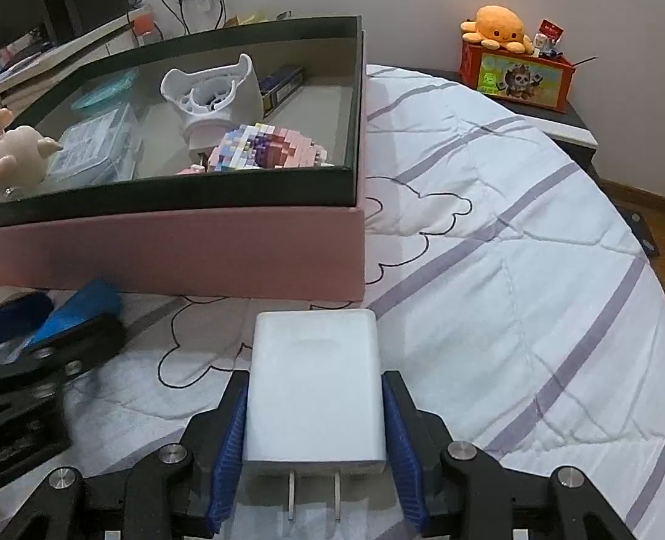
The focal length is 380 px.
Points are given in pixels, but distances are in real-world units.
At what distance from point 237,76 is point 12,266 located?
164mm

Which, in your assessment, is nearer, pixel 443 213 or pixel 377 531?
pixel 377 531

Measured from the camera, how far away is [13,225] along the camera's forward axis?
12.7 cm

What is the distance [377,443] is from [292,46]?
29.5 centimetres

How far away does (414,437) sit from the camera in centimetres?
8.1

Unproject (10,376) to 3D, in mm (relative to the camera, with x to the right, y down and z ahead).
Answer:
(-95, 30, 79)

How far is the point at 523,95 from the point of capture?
3.012 ft

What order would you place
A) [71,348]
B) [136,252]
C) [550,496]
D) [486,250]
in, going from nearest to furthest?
[550,496]
[71,348]
[136,252]
[486,250]

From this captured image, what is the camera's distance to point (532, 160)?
0.667ft

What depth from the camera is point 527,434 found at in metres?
0.105

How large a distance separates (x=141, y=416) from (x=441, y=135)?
0.220 meters

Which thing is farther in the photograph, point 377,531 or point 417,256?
point 417,256

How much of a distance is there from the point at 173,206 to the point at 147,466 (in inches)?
3.23

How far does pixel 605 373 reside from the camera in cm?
11.5

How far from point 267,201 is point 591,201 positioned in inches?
7.22

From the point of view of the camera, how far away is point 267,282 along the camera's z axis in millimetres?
140

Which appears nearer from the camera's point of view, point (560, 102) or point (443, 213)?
point (443, 213)

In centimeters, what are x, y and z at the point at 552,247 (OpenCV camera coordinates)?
(10.3, -1.1, 15.7)

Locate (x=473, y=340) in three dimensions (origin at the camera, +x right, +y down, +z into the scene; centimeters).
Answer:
(5.1, 2.5, 13.0)

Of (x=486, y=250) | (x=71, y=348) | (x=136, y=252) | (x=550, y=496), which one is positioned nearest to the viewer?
(x=550, y=496)

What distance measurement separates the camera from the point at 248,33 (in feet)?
0.877

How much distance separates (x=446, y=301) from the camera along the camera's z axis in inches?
5.58

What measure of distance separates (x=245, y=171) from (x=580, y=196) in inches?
7.28
